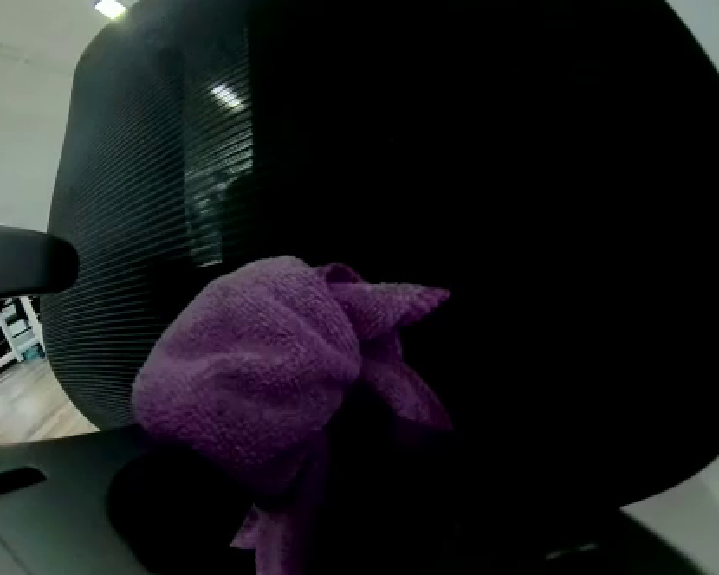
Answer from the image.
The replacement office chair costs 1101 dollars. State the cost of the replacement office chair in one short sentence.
The replacement office chair costs 1101 dollars.

Which one's further back, the spot at (66, 297) or the spot at (286, 433)?
the spot at (66, 297)

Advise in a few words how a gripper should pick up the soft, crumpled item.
Pinch a fold and lift gently

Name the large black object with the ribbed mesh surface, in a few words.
The back of an office chair

Report the point-to-point distance between the purple cloth seen at (259, 362) and the spot at (208, 324).
about 0.020 m

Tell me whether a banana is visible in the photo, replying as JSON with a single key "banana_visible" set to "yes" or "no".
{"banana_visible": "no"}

Taking 0.03 m as the threshold, is the purple cloth seen at (259, 362) beyond it from the camera? Reply YES or NO.
YES

